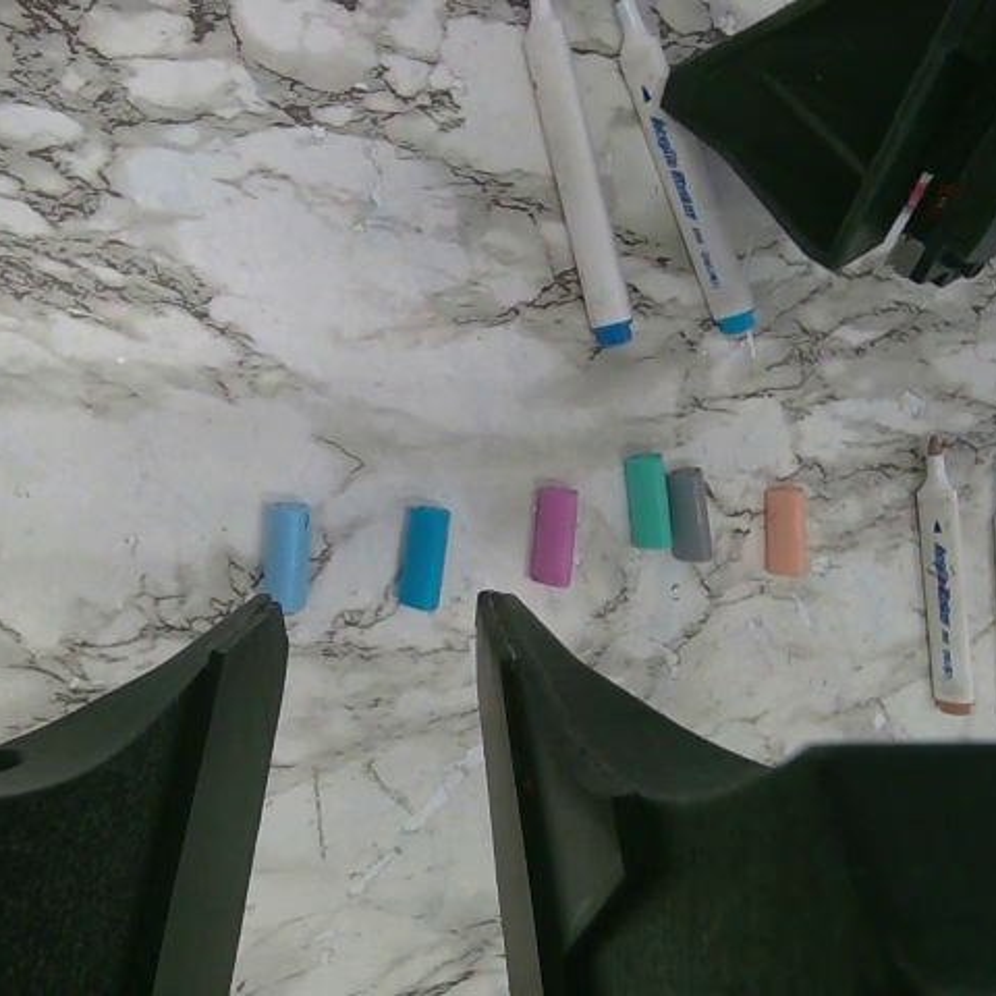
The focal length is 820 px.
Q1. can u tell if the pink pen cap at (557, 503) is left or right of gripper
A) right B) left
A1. A) right

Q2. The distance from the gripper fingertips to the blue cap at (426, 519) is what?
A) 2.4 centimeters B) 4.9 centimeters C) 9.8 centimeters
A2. C) 9.8 centimeters

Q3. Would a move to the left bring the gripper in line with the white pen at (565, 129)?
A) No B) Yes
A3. A) No

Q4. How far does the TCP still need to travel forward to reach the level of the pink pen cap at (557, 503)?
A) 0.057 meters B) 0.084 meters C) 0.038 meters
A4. B) 0.084 meters

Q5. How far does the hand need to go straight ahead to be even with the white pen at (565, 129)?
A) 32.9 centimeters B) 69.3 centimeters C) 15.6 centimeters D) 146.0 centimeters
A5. C) 15.6 centimeters

